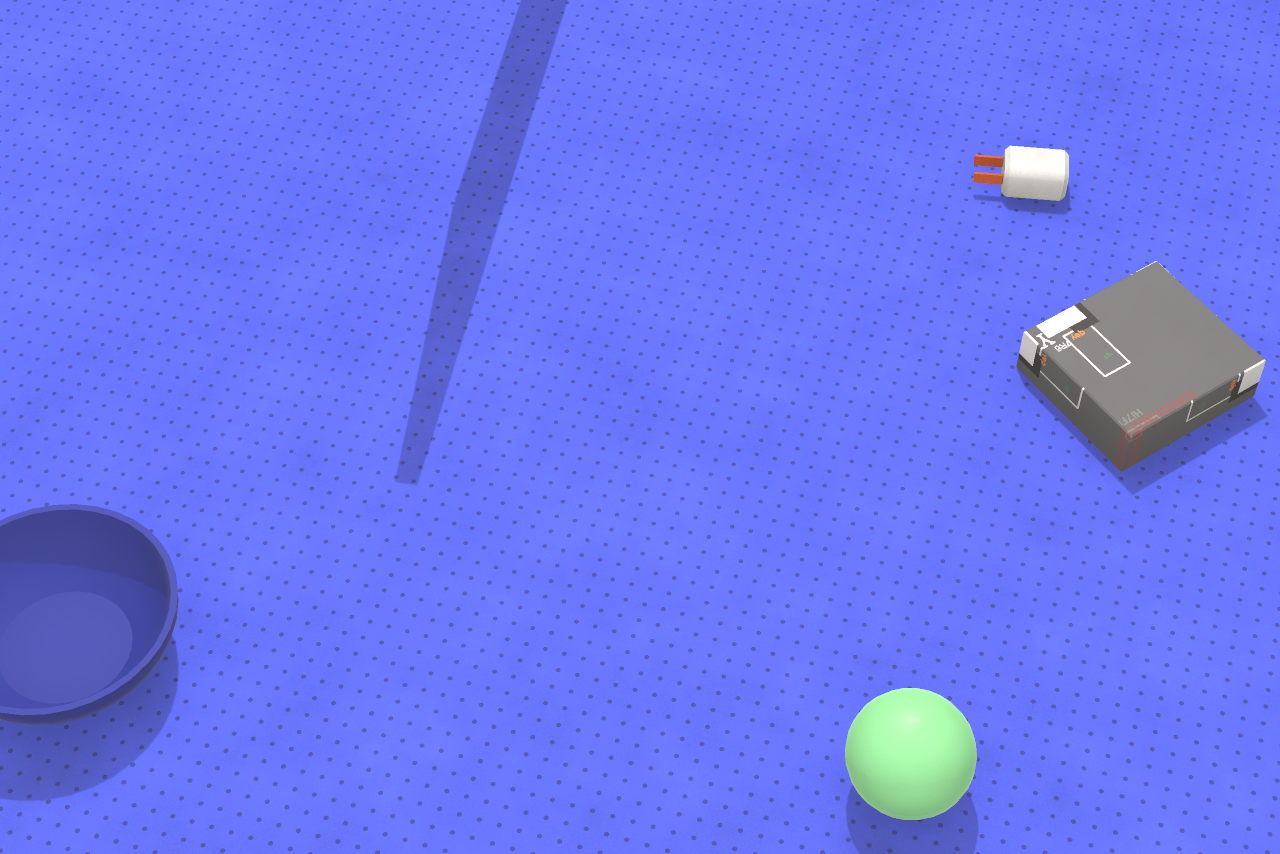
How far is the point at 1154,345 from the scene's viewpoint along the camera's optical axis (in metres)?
1.032

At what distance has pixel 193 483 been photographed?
3.332 ft

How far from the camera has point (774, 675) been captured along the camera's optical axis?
3.118 feet

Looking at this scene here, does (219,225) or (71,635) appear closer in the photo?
(71,635)

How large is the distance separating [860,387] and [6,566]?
1.326 feet

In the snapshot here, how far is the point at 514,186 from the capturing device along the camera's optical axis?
3.728 feet

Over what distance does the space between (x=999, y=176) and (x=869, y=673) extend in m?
0.304

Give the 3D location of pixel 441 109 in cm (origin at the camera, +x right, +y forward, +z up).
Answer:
(-10.7, 117.2, 17.1)

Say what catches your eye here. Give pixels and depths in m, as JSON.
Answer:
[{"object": "charger", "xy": [1027, 172], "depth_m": 1.115}, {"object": "box", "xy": [1139, 365], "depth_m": 1.024}]

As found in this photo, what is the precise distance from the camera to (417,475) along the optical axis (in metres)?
1.018

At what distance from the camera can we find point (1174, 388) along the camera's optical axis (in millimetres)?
1016

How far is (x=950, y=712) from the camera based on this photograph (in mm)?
883

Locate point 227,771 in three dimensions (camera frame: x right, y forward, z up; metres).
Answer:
(-0.174, 0.921, -0.145)

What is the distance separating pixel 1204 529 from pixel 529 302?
34.3 cm

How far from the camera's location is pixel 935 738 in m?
0.871

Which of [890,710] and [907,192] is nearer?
[890,710]

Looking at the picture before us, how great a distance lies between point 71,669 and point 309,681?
103 millimetres

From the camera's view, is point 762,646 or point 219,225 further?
point 219,225
